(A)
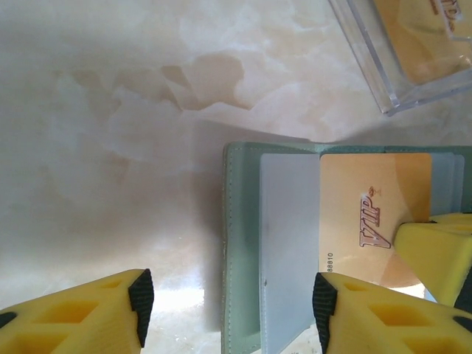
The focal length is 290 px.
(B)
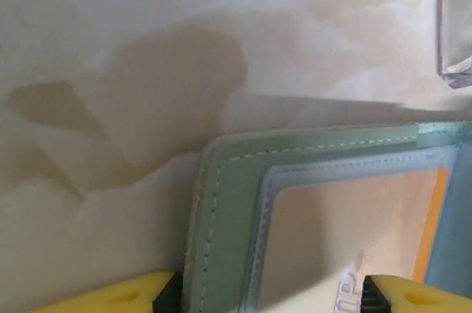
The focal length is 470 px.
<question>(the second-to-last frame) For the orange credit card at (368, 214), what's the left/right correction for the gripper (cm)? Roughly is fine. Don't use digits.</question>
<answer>Seven centimetres to the right.</answer>
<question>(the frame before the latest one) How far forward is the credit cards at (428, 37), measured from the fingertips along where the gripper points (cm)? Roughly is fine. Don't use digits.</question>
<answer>Ten centimetres.</answer>
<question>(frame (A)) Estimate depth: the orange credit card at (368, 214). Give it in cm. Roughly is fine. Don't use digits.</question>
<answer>Fifteen centimetres.</answer>
